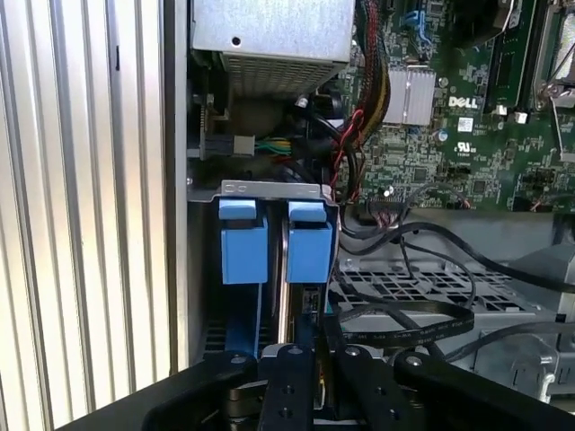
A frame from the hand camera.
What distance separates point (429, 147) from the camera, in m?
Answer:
Point (429, 147) sits about 0.305 m away.
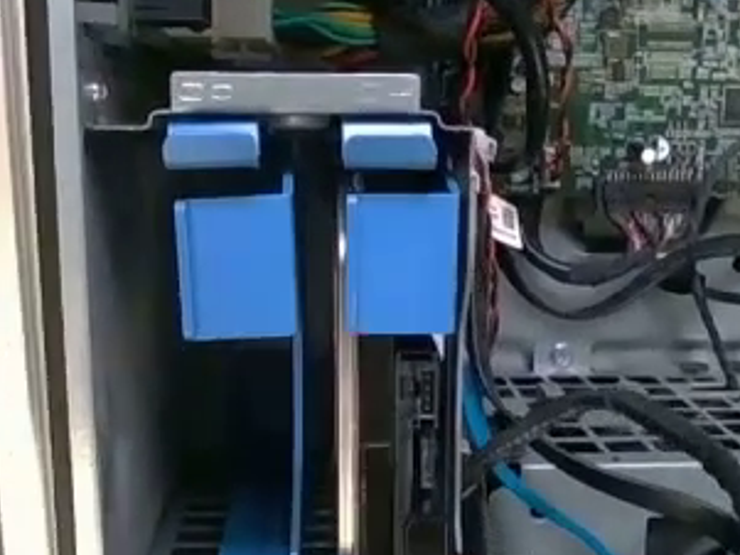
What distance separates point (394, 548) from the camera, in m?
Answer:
Point (394, 548) sits about 0.193 m away.
